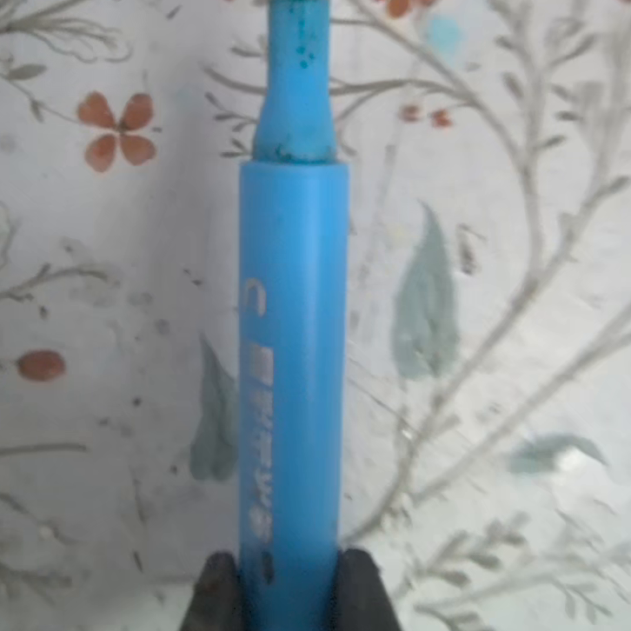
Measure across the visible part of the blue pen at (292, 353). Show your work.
Physical size ~ 1.4 cm
Opposite edges: (239, 353), (342, 354)
Size in pixels = sqrt((342 - 239)**2 + (354 - 353)**2) = 103 px
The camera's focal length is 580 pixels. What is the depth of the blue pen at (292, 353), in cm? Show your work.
Distance = focal length * physical size / size in pixels = 580 * 1.4 / 103 = 7.9 cm
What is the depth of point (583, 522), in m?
0.125
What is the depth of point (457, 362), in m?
0.117
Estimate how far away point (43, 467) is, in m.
0.109
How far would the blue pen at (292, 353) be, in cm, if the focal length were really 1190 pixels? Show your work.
Distance = focal length * physical size / size in pixels = 1190 * 1.4 / 103 = 16.2 cm
